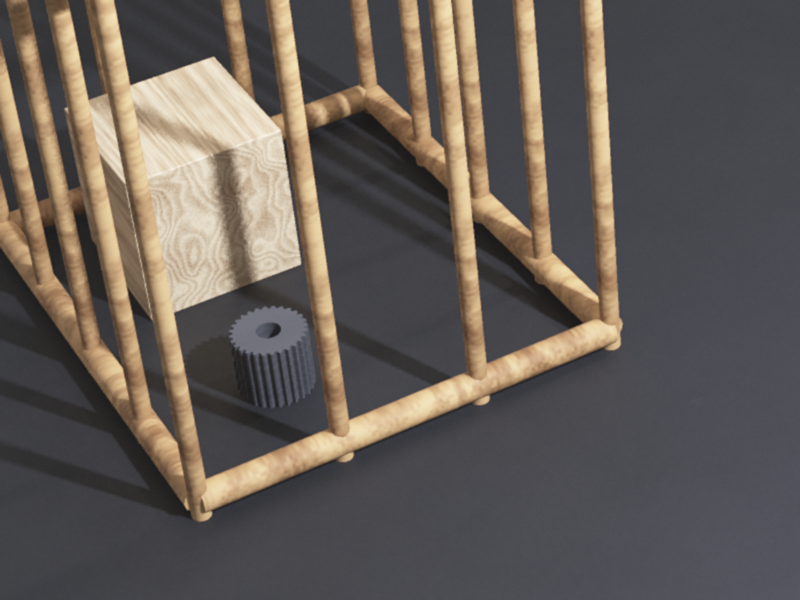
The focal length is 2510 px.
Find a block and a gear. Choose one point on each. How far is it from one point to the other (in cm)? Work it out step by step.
Block: at (200, 184), depth ≈ 87.8 cm
Gear: at (272, 356), depth ≈ 84.0 cm
Gap across the image ≈ 6.5 cm
Depth gap = 87.8 - 84.0 = 3.8 cm
Straight-line distance = √(gap across the image² + depth gap²) = √(6.5² + 3.8²) = 7.5 cm
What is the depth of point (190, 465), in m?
0.797
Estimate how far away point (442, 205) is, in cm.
93.9
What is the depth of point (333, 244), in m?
0.926
